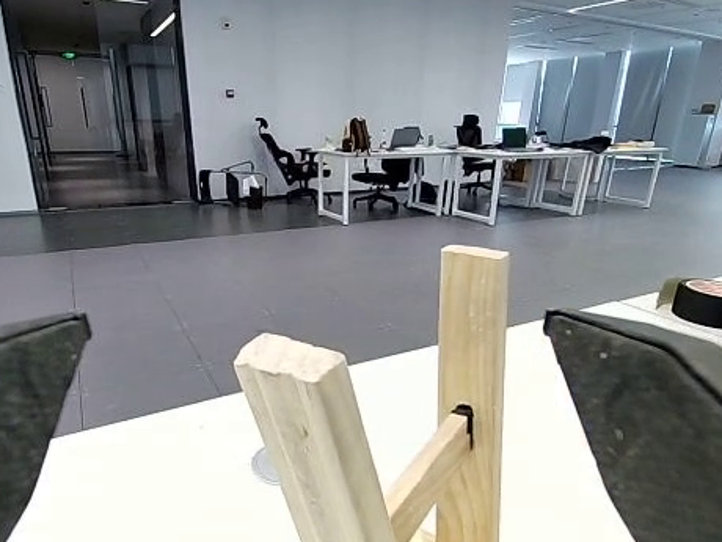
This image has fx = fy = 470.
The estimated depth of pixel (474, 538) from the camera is 24.5 cm.
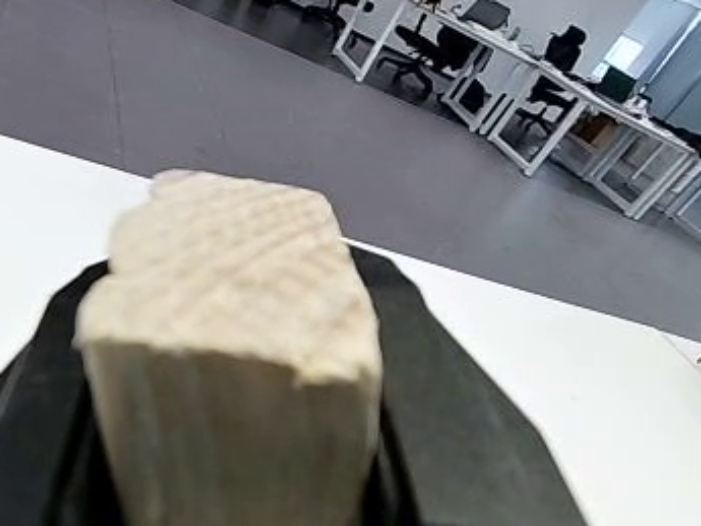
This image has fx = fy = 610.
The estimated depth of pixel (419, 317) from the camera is 7.0 cm.
